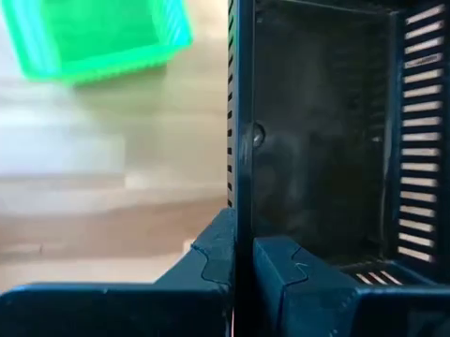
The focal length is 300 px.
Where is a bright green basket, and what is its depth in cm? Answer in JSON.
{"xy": [85, 40], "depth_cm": 25.3}
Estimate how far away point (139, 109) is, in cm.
25.7
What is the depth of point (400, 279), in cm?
17.2
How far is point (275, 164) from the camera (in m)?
0.170
